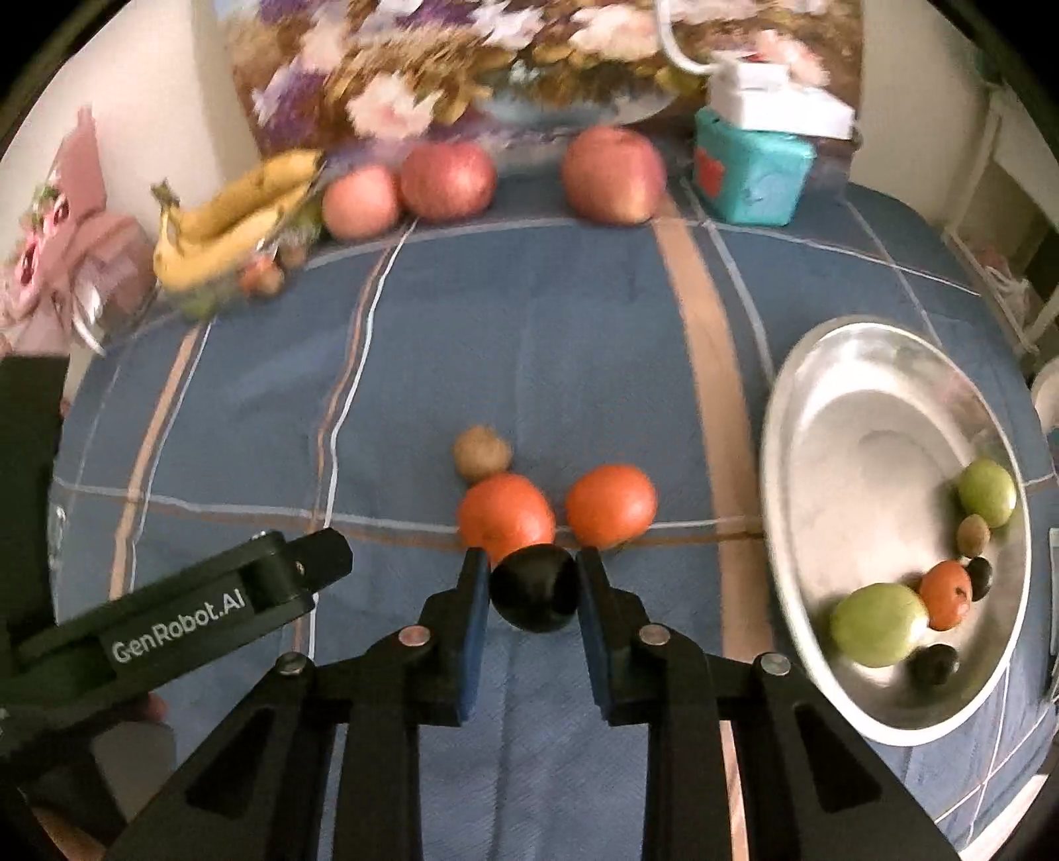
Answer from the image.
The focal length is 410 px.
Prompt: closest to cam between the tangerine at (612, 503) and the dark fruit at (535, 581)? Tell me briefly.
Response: The dark fruit, by the look of it.

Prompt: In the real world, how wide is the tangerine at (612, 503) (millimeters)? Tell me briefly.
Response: Somewhere near 36 mm.

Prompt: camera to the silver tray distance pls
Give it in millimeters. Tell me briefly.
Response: 175 mm from the camera.

